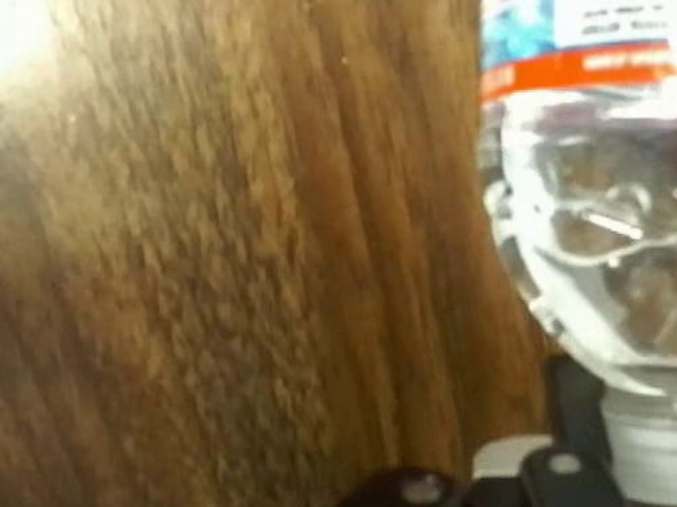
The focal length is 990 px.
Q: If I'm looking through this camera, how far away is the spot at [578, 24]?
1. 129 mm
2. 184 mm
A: 1. 129 mm
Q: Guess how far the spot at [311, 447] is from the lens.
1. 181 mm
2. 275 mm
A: 1. 181 mm
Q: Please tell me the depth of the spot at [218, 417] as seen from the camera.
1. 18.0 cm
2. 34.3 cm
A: 1. 18.0 cm
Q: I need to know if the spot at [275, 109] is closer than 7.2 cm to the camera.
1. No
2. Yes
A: 1. No
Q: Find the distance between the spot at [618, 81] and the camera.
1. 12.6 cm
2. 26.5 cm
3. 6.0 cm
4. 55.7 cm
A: 1. 12.6 cm
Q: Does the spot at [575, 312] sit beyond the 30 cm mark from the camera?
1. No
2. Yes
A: 1. No
